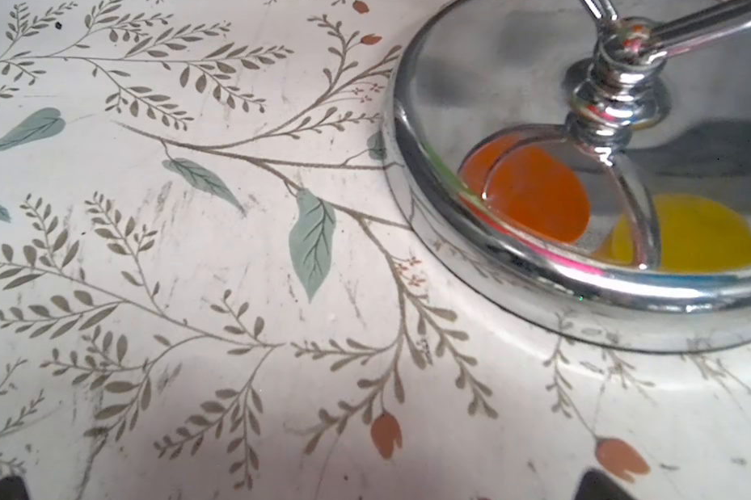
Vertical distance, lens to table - 5.9 inches
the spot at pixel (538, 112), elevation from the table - 0.9 inches
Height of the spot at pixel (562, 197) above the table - 0.8 inches
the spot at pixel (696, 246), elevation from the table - 0.8 inches
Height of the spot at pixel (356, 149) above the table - 0.0 inches
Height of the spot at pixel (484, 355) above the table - 0.0 inches
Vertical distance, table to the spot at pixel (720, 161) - 0.7 inches
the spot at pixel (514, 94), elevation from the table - 0.9 inches
